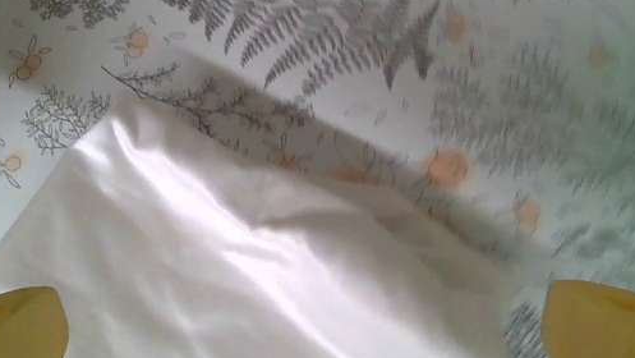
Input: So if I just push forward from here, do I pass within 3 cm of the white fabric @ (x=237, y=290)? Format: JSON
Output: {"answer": false}
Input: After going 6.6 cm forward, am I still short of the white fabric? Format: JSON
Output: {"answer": true}
